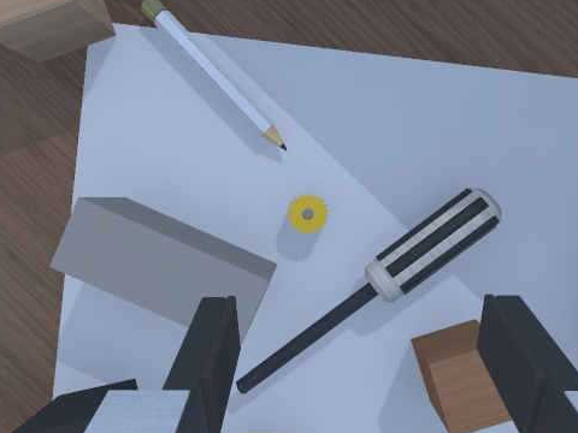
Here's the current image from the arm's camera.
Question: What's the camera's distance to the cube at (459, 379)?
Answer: Approximately 192 mm.

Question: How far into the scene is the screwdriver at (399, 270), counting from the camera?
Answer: Depth: 204 mm.

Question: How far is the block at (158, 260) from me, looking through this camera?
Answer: Roughly 186 mm from the viewpoint.

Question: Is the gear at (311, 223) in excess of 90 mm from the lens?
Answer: Yep

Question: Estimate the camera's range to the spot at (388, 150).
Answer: I'd say 225 mm.

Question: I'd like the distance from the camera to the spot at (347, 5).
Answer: 224 mm.

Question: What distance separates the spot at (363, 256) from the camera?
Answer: 228 mm, roughly.

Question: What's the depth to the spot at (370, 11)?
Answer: About 223 mm from the camera.

